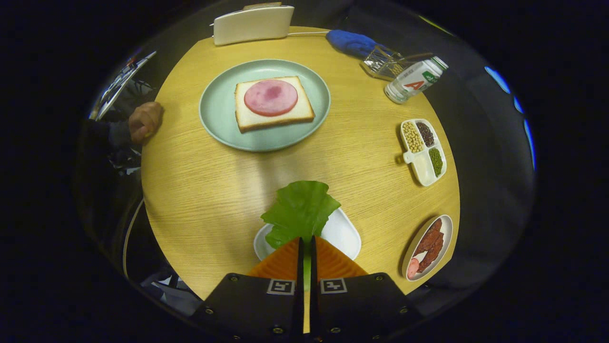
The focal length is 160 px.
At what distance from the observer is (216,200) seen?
179 mm

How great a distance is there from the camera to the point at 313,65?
0.254m

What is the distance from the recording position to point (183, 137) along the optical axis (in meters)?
0.181

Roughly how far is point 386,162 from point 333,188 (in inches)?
4.48

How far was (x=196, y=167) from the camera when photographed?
0.178 metres

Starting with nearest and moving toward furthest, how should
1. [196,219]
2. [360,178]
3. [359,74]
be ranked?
[196,219]
[360,178]
[359,74]

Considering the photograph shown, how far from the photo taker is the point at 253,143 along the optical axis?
0.198m

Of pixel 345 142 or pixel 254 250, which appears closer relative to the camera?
pixel 254 250

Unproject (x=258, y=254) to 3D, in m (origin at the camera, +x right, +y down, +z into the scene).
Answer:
(-0.066, 0.115, 0.173)

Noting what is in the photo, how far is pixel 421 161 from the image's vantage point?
0.250 m

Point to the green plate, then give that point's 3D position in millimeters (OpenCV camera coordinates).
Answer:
(216, 112), at (-143, -115, 190)

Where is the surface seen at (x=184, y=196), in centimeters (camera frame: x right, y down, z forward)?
(-17.7, 3.0, 16.9)

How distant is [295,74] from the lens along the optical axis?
225mm

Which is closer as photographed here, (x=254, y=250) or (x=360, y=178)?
(x=254, y=250)

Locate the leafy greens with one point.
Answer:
(300, 212)

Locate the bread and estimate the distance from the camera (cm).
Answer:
(285, 120), 20.0 cm

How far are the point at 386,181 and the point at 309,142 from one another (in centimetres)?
14.5

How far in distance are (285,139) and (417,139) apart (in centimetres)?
26.3

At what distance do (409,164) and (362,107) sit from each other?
0.506 feet

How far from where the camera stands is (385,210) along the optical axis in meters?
0.231
